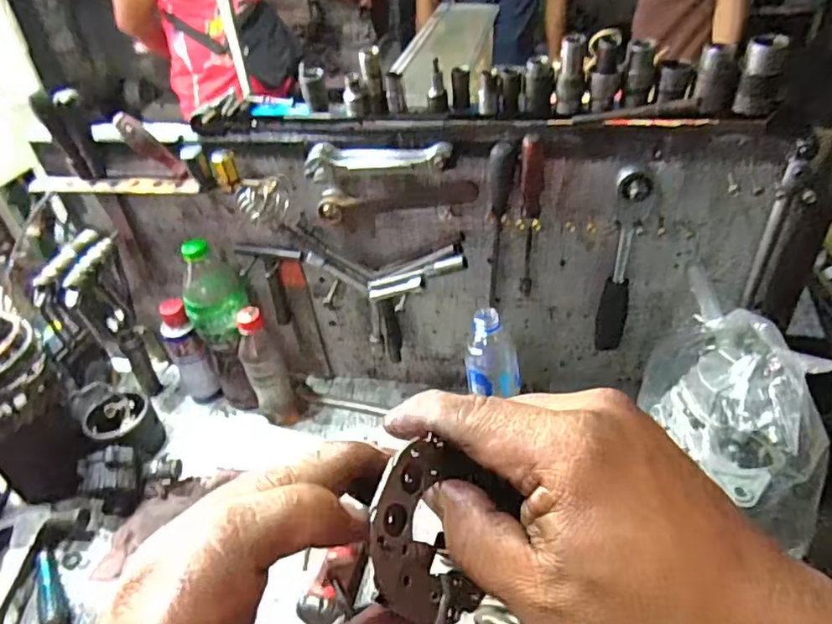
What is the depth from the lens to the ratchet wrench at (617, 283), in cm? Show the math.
Opposite edges: (639, 166), (611, 349)
Actual span parallel to the image plane ≈ 20.9 cm
Apparent span = sqrt((639 - 611)^2 + (349 - 166)^2) = 185 px
Focal length ≈ 600 px
Depth = focal length * actual span / apparent span = 600 * 20.9 / 185 = 67.8 cm
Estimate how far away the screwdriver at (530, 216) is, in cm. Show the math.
Opposite edges: (529, 133), (527, 296)
Actual span parallel to the image plane ≈ 18.1 cm
Apparent span = sqrt((529 - 527)^2 + (296 - 133)^2) = 163 px
Depth = focal length * actual span / apparent span = 600 * 18.1 / 163 = 66.6 cm
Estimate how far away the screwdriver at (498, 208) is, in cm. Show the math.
Opposite edges: (498, 142), (496, 306)
Actual span parallel to the image plane ≈ 18.8 cm
Apparent span = sqrt((498 - 496)^2 + (306 - 142)^2) = 164 px
Depth = focal length * actual span / apparent span = 600 * 18.8 / 164 = 68.8 cm
